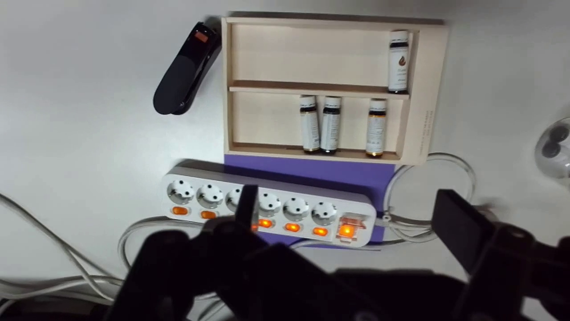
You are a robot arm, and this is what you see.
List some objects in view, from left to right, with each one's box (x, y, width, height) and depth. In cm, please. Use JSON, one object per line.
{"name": "white cable", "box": [0, 193, 113, 108], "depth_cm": 54.3}
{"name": "white cable", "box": [0, 275, 123, 14], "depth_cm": 55.4}
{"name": "white cable", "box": [1, 276, 114, 24], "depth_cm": 55.1}
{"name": "white cable", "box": [118, 217, 100, 84], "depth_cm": 51.7}
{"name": "black stapler", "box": [153, 22, 68, 93], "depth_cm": 41.3}
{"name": "white power strip", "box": [161, 167, 215, 80], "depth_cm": 48.1}
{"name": "wooden tray", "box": [222, 17, 226, 148], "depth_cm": 44.5}
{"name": "purple sheet", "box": [224, 155, 171, 89], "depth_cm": 50.1}
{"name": "small white bottle", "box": [300, 95, 20, 59], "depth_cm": 44.8}
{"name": "small white bottle", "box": [320, 96, 21, 59], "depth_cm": 45.3}
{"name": "small white bottle", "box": [366, 99, 21, 58], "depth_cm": 46.1}
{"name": "white cable", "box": [375, 153, 101, 90], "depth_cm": 50.6}
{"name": "small white bottle", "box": [388, 30, 21, 64], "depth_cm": 42.5}

